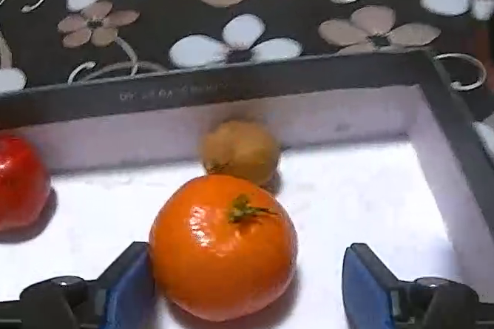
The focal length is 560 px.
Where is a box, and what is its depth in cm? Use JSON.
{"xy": [465, 136], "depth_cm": 16.6}
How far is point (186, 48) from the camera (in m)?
0.258
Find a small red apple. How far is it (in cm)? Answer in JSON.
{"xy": [7, 180], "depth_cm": 17.1}
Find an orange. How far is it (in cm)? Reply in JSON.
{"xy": [222, 257], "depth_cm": 13.6}
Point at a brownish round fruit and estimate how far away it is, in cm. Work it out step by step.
Location: (241, 149)
Edge pixels: (202, 138), (279, 159)
Size in pixels = sqrt((279 - 202)^2 + (159 - 138)^2) = 80 px
Real size: about 2.7 cm
Distance from the camera = focal length * real size / size in pixels = 560 * 2.7 / 80 = 18.9 cm
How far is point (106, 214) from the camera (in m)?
0.190
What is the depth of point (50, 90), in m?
0.177
